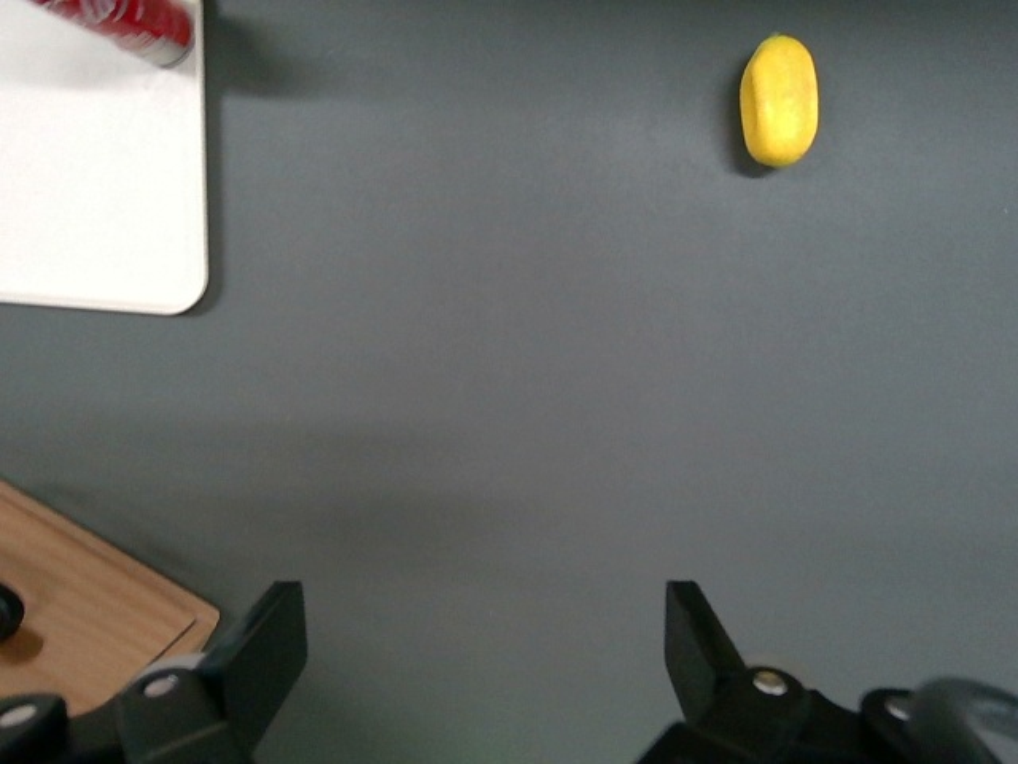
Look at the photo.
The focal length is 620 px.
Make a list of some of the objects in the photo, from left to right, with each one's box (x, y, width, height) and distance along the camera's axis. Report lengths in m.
- wooden cutting board: [0, 482, 220, 233], 0.464 m
- white tray: [0, 0, 208, 314], 0.482 m
- yellow mango: [740, 35, 79, 132], 0.417 m

